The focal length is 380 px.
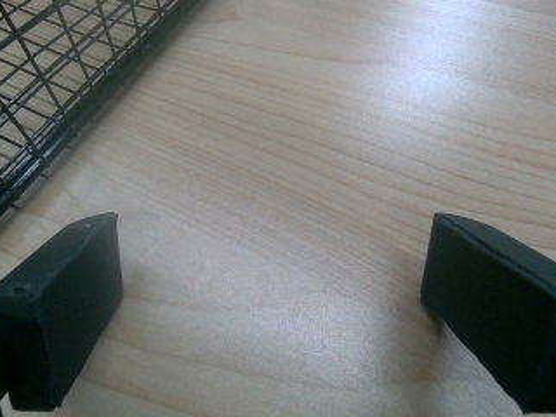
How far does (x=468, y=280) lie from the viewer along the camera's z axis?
0.244 ft

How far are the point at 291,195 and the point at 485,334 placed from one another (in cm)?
6.2

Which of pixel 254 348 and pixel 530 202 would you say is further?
pixel 530 202

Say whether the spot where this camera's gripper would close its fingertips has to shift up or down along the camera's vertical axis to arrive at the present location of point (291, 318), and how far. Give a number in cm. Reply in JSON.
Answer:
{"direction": "down", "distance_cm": 2.2}

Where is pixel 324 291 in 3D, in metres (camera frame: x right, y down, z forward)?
(0.012, 0.022, 0.103)

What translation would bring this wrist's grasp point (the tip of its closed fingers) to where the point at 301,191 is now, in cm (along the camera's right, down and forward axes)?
(0.9, -1.2, 0.5)

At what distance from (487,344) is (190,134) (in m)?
0.10

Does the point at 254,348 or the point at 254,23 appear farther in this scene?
the point at 254,23

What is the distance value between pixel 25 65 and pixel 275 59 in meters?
0.09

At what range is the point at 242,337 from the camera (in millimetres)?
95

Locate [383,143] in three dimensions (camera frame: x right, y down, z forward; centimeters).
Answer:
(3.4, -2.2, 12.9)

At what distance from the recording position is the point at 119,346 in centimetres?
9.1

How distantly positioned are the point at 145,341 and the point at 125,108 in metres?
0.08

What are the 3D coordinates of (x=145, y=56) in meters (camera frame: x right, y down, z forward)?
(-0.050, -0.057, 0.136)

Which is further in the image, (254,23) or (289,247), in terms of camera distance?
(254,23)

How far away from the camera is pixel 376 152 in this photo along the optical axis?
0.13 m

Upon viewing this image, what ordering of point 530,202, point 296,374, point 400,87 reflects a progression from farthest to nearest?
point 400,87
point 530,202
point 296,374

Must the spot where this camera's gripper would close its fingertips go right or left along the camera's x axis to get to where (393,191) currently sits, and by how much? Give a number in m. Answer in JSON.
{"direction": "right", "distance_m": 0.038}

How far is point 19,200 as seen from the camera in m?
0.11

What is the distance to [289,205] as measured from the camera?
0.376 ft

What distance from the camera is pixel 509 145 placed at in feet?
0.43

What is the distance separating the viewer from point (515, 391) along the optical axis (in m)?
0.07

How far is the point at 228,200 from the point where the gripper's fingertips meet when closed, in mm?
16

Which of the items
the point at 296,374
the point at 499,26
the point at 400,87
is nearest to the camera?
the point at 296,374

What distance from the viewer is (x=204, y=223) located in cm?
11.0

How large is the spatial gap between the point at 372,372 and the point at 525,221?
2.60 inches

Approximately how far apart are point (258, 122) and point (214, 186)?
2.9 cm
